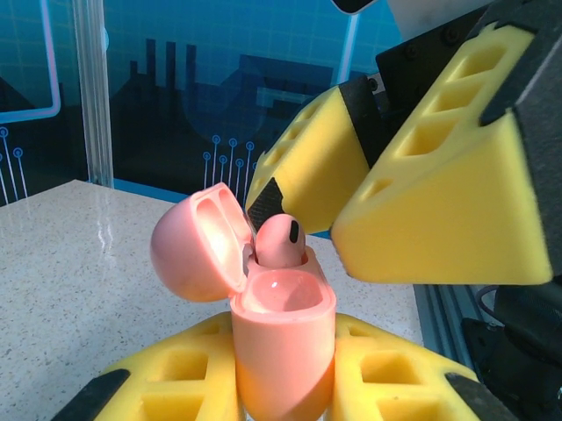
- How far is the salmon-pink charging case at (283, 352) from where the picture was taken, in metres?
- about 0.060 metres
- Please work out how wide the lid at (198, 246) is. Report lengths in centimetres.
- about 2.0 centimetres
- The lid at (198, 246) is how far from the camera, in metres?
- about 0.058 metres
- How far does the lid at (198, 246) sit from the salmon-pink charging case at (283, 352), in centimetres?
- about 2.4 centimetres
